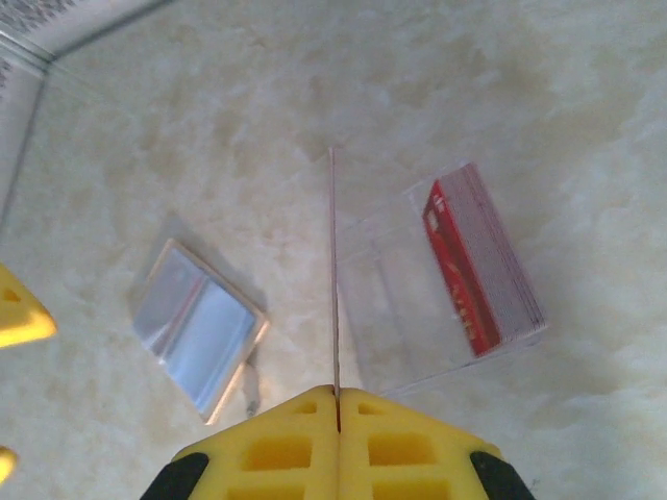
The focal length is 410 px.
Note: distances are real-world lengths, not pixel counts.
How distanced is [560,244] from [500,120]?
95 millimetres

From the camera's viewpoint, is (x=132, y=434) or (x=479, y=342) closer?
(x=479, y=342)

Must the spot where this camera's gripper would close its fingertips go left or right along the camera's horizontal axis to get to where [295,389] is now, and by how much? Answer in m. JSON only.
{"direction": "left", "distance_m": 0.030}

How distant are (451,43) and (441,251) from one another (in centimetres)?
18.7

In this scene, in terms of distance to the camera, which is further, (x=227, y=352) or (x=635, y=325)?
(x=227, y=352)

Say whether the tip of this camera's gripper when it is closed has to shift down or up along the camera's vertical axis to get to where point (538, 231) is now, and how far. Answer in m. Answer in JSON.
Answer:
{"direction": "up", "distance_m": 0.049}

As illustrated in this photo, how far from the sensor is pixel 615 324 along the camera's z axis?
0.219 m

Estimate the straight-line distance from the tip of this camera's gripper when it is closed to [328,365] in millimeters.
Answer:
213

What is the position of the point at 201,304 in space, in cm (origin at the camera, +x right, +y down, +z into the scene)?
(-12.0, 4.6, 37.3)

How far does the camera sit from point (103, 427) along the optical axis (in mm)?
413

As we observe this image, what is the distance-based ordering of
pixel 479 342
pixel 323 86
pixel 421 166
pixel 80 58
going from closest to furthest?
1. pixel 479 342
2. pixel 421 166
3. pixel 323 86
4. pixel 80 58

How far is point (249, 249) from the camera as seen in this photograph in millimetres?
368

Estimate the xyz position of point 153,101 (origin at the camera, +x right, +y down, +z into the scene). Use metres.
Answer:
(-0.227, -0.193, 0.513)

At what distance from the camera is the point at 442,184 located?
204mm

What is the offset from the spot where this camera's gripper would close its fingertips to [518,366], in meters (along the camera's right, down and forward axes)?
(0.107, 0.030, 0.144)

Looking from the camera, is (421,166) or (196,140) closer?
(421,166)

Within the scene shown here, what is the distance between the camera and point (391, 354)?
278 millimetres

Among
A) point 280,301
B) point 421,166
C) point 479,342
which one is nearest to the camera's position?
point 479,342

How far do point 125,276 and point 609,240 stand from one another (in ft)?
1.475

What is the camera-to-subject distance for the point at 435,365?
0.858ft

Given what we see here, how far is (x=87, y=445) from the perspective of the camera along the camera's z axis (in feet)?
1.378

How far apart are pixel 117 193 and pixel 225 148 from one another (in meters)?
0.184

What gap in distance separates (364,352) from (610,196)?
0.180m

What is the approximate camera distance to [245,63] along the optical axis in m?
0.436

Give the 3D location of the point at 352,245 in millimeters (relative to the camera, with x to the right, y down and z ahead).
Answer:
(15, -7, 314)

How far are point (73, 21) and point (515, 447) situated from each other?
2.745 ft

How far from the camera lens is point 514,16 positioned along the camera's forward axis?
0.954 feet
